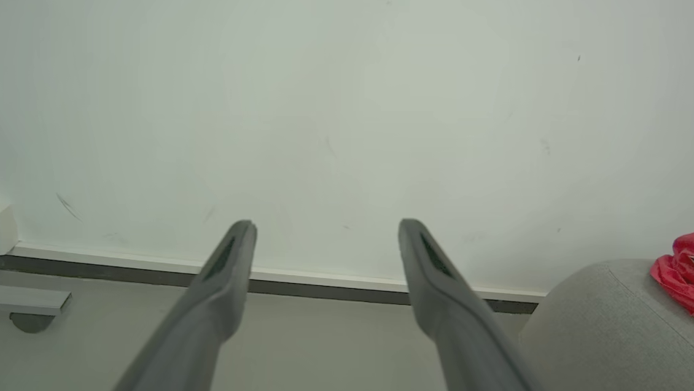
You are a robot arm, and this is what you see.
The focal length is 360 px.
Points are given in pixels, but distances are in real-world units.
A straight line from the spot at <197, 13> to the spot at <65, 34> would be 20.8cm long.
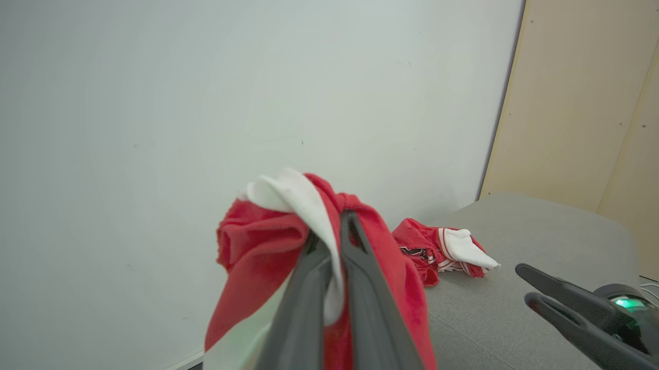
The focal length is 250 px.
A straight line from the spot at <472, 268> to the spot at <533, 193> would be 122.6cm long.
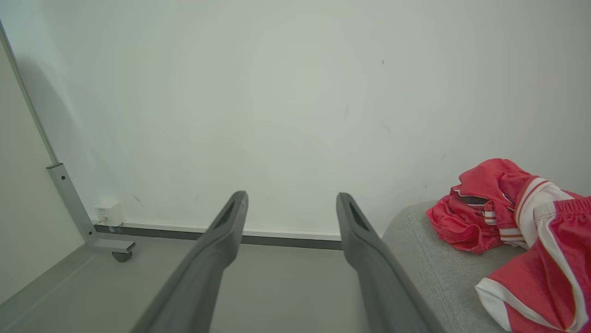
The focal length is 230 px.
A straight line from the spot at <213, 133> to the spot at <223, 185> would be 18.1cm long.
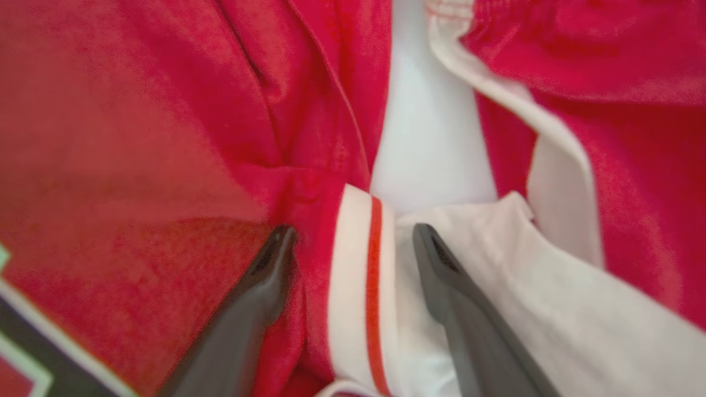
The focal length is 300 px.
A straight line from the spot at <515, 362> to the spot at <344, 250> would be 5.2cm long.
